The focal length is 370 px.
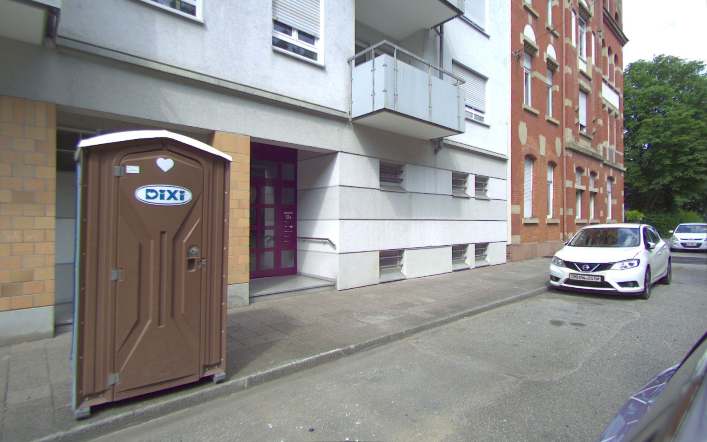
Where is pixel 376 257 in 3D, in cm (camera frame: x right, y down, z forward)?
(63, 88, 830)

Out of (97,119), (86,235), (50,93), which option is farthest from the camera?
(97,119)

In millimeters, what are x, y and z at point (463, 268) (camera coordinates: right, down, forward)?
(3355, 1455, 10730)

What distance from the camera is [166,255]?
3102mm

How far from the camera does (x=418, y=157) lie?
9363mm

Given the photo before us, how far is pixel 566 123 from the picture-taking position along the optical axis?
1621cm

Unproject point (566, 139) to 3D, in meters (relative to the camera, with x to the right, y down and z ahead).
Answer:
(9.69, -3.33, 16.23)

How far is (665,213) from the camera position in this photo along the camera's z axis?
34.8 m

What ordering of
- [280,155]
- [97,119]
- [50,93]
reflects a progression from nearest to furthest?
[50,93]
[97,119]
[280,155]

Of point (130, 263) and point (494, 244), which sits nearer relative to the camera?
point (130, 263)

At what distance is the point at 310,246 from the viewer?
8.38 m

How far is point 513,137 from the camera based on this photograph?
12.9 metres

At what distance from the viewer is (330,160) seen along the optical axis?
7.84 m

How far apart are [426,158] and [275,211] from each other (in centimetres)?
415

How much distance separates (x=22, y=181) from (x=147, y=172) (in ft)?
8.56

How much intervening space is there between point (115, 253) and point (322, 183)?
5435mm

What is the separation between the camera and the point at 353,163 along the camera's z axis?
7.85m

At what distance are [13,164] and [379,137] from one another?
632cm

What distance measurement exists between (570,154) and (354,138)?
503 inches

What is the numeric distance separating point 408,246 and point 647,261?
4801 millimetres

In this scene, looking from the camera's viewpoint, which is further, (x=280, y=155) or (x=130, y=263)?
(x=280, y=155)

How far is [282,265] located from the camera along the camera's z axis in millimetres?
9311

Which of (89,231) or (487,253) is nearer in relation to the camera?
(89,231)
